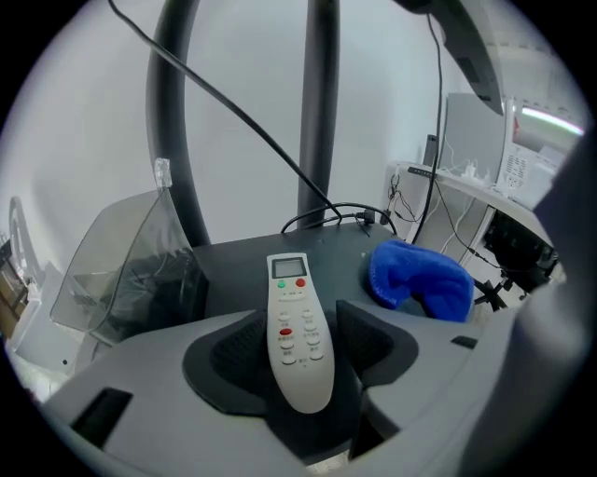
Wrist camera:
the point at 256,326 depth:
4 inches
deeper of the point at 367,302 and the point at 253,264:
the point at 253,264
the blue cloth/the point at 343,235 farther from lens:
the point at 343,235
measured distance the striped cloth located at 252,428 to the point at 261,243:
no striped cloth in this image
